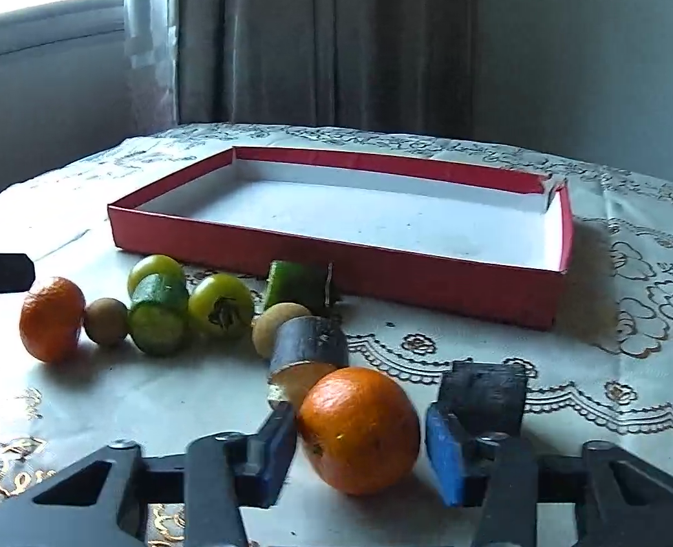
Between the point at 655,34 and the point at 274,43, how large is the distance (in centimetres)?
85.5

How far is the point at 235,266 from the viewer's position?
0.991ft

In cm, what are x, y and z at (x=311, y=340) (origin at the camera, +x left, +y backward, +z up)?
(1.0, -19.3, -2.7)

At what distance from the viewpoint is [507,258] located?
0.321 m

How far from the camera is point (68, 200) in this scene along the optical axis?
46.9 cm

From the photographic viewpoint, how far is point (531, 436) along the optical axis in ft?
0.591

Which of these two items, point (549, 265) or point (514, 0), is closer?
point (549, 265)

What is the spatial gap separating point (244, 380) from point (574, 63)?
117.8cm

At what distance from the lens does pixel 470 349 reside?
0.236 m

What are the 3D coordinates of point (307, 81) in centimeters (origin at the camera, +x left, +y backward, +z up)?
(6.5, -97.6, 40.8)

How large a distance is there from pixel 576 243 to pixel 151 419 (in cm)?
32.3

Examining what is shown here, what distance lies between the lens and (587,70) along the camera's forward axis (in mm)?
1005

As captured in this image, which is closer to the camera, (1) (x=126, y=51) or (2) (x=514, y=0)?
(1) (x=126, y=51)

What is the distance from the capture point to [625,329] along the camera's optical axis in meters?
0.243

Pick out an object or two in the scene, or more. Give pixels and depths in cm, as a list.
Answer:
- round orange tangerine (359, 429): 12.7 cm

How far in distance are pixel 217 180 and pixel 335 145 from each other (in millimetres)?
210

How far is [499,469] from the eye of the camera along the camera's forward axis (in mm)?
79

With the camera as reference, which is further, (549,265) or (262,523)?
(549,265)
